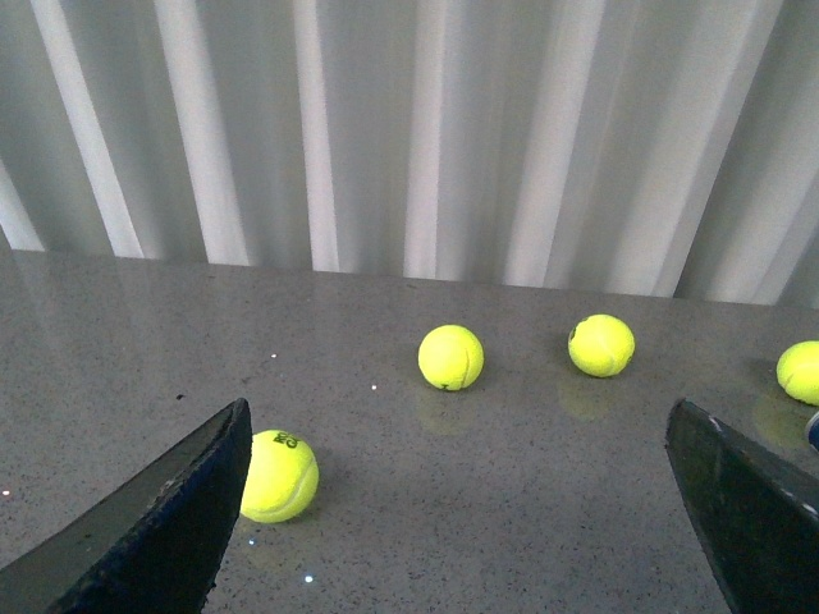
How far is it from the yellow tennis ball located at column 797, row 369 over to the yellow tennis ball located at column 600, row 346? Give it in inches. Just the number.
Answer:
8.2
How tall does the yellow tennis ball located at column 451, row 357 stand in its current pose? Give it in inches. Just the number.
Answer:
2.4
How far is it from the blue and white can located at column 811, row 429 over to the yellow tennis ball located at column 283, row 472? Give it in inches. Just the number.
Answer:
19.9
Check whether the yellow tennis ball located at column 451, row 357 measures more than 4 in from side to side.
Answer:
no
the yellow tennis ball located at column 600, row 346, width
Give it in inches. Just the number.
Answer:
2.6
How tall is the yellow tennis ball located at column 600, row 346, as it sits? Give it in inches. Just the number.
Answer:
2.4
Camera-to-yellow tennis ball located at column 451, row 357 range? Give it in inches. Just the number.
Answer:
19.7
